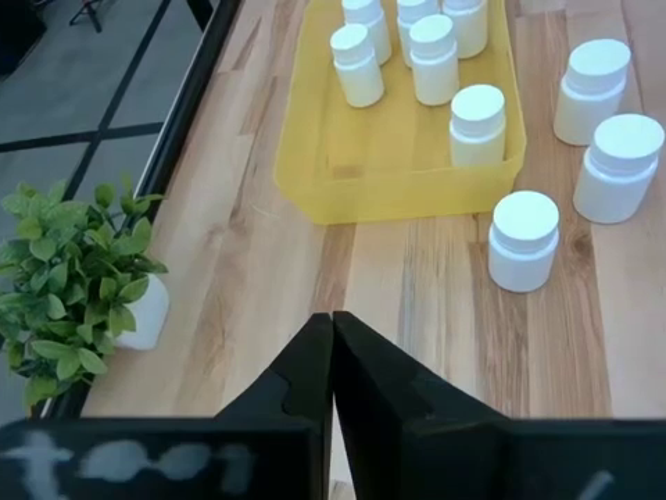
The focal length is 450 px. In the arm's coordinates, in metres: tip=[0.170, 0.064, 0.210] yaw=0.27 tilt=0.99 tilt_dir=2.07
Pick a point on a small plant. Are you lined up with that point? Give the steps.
Small plant: pixel (74, 268)
Going straight down, the gripper lands at: (427, 472)
Gap right in the picture ≈ -0.216 m
Gap up in the picture ≈ 0.128 m
Picture right, in the arm's axes = (cos(yaw), sin(yaw)) = (cos(0.27), sin(0.27)) = (0.964, 0.267)
Picture up, in the arm's axes = (-sin(yaw), cos(yaw)) = (-0.267, 0.964)
Move = gap right · picture right + gap up · picture up = -0.216 · (0.964, 0.267) + 0.128 · (-0.267, 0.964) = (-0.242, 0.066) m
New position = tip + move = (0.170, 0.064) + (-0.242, 0.066) = (-0.072, 0.130) m
Length of the move = √((-0.242)² + 0.066²) = 0.251 m
Lined up (within 0.02 m)? 0.251 ≥ 0.02, so no
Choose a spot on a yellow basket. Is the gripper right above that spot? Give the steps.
Yellow basket: pixel (364, 161)
Going straight down, the gripper lands at: (427, 472)
Gap right in the picture ≈ -0.014 m
Gap up in the picture ≈ 0.265 m
Picture right, in the arm's axes = (cos(yaw), sin(yaw)) = (cos(0.27), sin(0.27)) = (0.964, 0.267)
Picture up, in the arm's axes = (-sin(yaw), cos(yaw)) = (-0.267, 0.964)
Move = gap right · picture right + gap up · picture up = -0.014 · (0.964, 0.267) + 0.265 · (-0.267, 0.964) = (-0.084, 0.252) m
New position = tip + move = (0.170, 0.064) + (-0.084, 0.252) = (0.086, 0.316) m
Length of the move = √((-0.084)² + 0.252²) = 0.266 m
Lined up (within 0.02 m)? 0.266 ≥ 0.02, so no
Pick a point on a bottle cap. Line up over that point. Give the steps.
Bottle cap: pixel (601, 56)
Going straight down, the gripper lands at: (427, 472)
Gap right in the picture ≈ 0.165 m
Gap up in the picture ≈ 0.238 m
Picture right, in the arm's axes = (cos(yaw), sin(yaw)) = (cos(0.27), sin(0.27)) = (0.964, 0.267)
Picture up, in the arm's axes = (-sin(yaw), cos(yaw)) = (-0.267, 0.964)
Move = gap right · picture right + gap up · picture up = 0.165 · (0.964, 0.267) + 0.238 · (-0.267, 0.964) = (0.096, 0.273) m
New position = tip + move = (0.170, 0.064) + (0.096, 0.273) = (0.266, 0.337) m
Length of the move = √(0.096² + 0.273²) = 0.289 m
Lined up already (within 0.02 m)? 0.289 ≥ 0.02, so no
